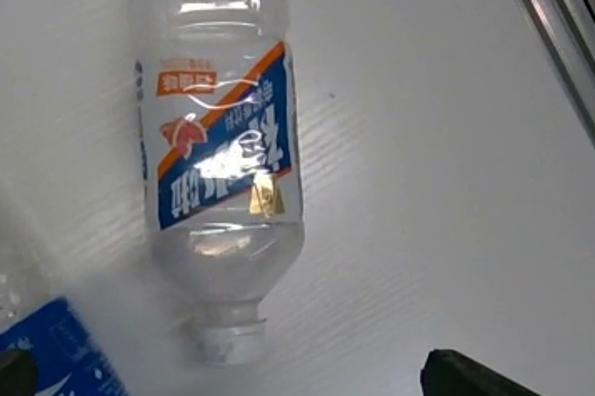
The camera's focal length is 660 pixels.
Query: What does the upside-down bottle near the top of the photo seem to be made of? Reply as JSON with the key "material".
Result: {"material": "clear plastic"}
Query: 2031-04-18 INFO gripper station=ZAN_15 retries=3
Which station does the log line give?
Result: The log line gives the station as ZAN_15.
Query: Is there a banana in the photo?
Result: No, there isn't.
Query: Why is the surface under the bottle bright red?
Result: It isn't red; it's pale grey or white.
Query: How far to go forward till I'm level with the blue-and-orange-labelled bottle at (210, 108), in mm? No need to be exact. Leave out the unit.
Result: 125
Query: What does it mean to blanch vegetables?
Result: Boil them briefly, then cool them in iced water.
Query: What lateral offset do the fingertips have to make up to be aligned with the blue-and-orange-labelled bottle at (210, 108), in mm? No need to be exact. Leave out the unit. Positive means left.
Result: 7
